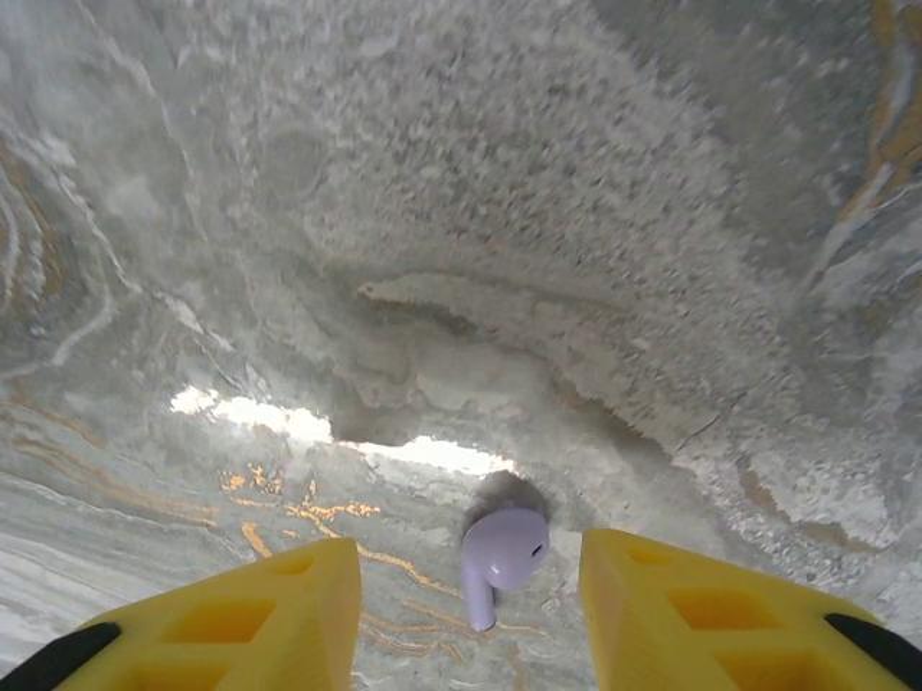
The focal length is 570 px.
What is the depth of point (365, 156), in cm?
9.3
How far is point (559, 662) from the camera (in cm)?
13.2
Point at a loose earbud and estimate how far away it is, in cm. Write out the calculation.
Location: (502, 553)
Edge pixels: (462, 537), (523, 582)
Apparent size = sqrt((523 - 462)**2 + (582 - 537)**2) = 76 px
Actual size ~ 1.5 cm
Depth = focal length * actual size / apparent size = 570 * 1.5 / 76 = 11.2 cm
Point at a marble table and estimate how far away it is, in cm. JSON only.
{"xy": [432, 216], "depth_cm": 9.6}
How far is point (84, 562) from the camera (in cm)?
12.7
